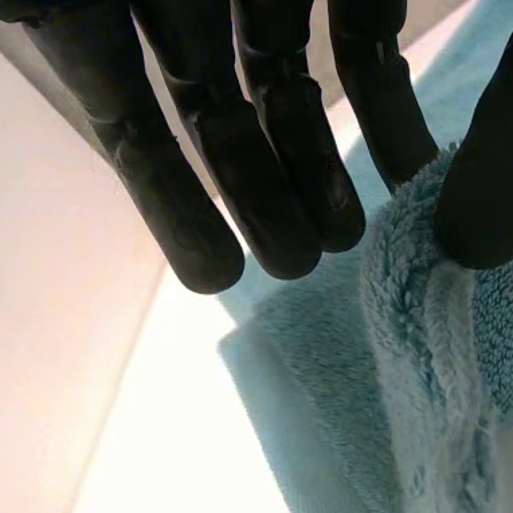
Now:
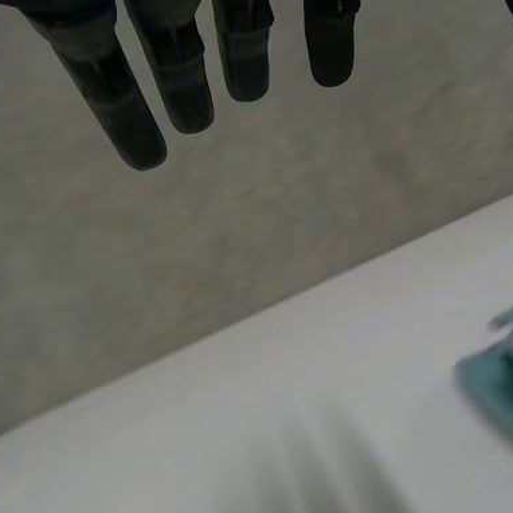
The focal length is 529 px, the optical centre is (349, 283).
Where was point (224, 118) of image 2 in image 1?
out of view
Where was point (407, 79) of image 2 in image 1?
out of view
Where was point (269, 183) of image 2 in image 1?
out of view
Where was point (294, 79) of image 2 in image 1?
out of view
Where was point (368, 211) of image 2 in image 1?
out of view
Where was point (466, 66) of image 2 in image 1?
out of view
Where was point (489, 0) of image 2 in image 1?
out of view
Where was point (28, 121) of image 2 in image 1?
out of view
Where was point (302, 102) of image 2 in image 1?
out of view
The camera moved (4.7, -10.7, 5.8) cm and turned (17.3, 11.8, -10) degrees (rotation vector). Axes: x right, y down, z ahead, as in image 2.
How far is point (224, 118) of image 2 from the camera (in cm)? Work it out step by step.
Match in image 1: out of view, so can't triangulate
Depth ≈ 61.6 cm
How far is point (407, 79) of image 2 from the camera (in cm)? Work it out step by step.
Match in image 1: out of view, so can't triangulate
Depth ≈ 67.0 cm
